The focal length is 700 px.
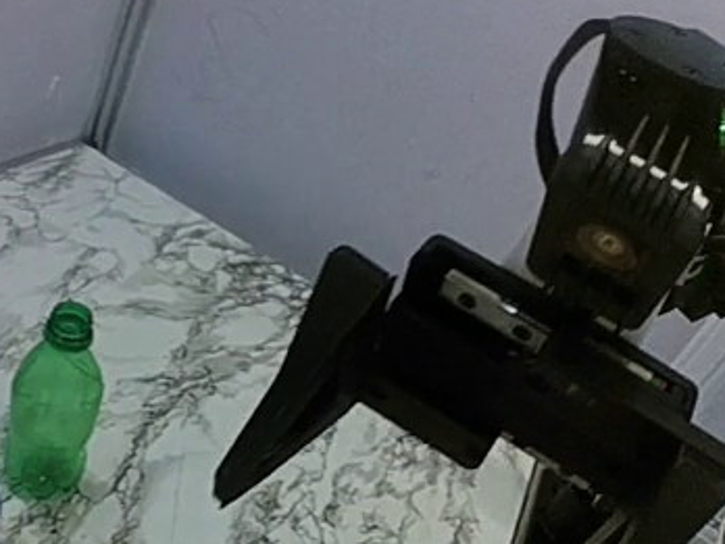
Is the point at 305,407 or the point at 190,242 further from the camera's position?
the point at 190,242

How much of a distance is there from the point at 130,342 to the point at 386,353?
45.8 cm

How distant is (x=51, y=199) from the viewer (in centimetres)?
76.2

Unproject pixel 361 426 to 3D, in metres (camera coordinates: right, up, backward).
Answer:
(-0.001, -0.149, -0.673)

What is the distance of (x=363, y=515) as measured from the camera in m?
0.577

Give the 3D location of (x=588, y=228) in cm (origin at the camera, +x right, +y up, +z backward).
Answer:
(5.4, 1.1, -16.2)

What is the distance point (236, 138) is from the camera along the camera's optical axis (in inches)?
35.28

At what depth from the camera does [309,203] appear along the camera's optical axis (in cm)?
88.8

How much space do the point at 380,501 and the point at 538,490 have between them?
0.202 m

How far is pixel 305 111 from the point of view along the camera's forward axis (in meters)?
0.850

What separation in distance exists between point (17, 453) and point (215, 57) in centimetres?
59.6

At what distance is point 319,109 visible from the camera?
0.842 m

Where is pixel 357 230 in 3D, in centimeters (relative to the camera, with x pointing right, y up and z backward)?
(-0.6, 5.2, -87.6)

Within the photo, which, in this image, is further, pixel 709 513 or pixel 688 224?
pixel 709 513

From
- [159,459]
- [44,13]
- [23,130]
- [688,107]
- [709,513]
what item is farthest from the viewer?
[23,130]

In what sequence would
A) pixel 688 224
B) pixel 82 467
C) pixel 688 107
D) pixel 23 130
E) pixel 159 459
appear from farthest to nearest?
pixel 23 130
pixel 159 459
pixel 82 467
pixel 688 107
pixel 688 224

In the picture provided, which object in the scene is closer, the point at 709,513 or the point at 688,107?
the point at 709,513

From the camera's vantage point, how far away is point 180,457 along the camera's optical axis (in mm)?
545

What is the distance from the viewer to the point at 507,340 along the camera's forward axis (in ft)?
0.712

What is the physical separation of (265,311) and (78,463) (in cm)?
33.3

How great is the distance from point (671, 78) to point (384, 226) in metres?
0.654

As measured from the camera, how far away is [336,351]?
0.202 m

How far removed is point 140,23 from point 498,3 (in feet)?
1.543
